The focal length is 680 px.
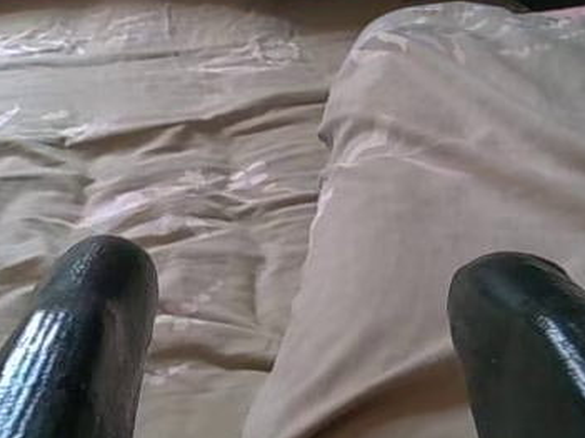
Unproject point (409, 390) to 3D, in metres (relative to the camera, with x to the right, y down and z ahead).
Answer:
(0.053, 0.079, 0.308)

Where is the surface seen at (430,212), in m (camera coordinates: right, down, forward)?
(0.087, -0.003, 0.434)

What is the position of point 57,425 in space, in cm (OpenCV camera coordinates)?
(-2.2, 1.9, 6.0)

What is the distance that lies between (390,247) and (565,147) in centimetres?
15.6

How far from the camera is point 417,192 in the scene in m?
0.453

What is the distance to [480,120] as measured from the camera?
0.515 meters

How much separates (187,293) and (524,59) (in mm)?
348

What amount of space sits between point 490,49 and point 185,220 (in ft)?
1.017

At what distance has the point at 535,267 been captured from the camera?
93 millimetres

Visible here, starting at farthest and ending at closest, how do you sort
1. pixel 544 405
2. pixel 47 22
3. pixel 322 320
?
pixel 47 22 > pixel 322 320 > pixel 544 405

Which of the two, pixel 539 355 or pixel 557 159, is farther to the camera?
pixel 557 159

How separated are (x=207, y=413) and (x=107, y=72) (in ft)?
1.692

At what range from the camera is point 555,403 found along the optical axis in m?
0.074

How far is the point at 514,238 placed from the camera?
0.403 m

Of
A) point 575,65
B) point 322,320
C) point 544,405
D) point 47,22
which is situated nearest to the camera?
point 544,405

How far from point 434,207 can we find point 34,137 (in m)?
0.460

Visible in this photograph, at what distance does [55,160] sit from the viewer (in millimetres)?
673

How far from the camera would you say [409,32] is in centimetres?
63.8

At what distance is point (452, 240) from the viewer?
409 mm

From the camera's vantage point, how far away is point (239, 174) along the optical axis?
2.177ft

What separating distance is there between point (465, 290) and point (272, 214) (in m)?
0.516

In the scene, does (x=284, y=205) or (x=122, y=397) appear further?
(x=284, y=205)

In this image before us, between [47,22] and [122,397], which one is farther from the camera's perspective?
[47,22]
